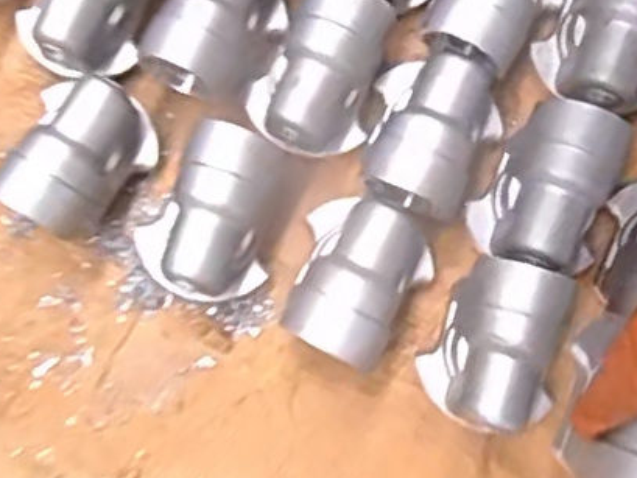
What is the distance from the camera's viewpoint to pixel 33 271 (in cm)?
70.7

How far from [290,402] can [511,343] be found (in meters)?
0.177

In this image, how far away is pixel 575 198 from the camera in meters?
0.671

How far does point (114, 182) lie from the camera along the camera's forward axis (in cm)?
69.4

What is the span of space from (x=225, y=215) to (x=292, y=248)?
3.43 inches

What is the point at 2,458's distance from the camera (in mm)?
689

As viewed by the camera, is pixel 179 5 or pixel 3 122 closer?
pixel 179 5

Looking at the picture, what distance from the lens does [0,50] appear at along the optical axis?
2.377 ft

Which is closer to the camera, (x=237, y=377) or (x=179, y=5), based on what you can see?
(x=179, y=5)

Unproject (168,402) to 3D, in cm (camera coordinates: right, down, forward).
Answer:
(-11.4, 12.4, 70.4)

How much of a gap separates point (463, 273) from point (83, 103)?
1.047ft

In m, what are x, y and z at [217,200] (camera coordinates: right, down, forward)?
(-0.073, -0.028, 0.653)

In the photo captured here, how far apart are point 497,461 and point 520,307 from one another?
0.517ft

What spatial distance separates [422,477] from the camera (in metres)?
0.736

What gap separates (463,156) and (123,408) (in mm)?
318

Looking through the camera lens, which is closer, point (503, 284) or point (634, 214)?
point (503, 284)

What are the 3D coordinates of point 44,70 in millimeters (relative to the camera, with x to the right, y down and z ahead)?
(-221, -135, 713)

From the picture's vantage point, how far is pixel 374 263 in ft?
2.175

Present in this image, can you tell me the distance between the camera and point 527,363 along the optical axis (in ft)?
2.142

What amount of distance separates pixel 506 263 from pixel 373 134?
0.146m

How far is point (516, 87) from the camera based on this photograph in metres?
0.738
